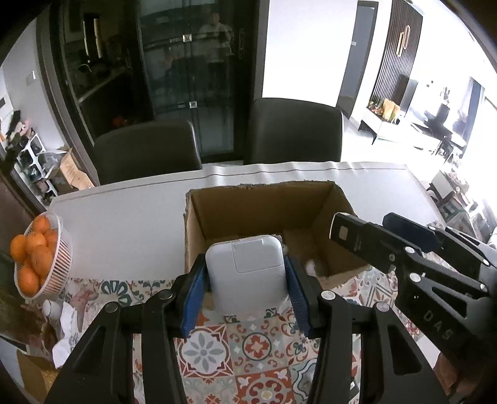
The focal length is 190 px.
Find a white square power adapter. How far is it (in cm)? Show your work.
Position in the image: (245, 273)
Opposite edges: (210, 285), (285, 272)
Apparent span = sqrt((285 - 210)^2 + (285 - 272)^2) = 76 px
Physical span: about 4.2 cm
Depth = focal length * physical span / apparent span = 190 * 4.2 / 76 = 10.5 cm
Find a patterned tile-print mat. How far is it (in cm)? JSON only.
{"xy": [248, 342], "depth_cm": 27.2}
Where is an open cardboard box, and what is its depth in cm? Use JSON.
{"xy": [248, 217], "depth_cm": 32.9}
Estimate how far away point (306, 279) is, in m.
0.092
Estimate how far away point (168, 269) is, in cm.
34.4
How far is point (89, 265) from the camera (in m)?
0.325
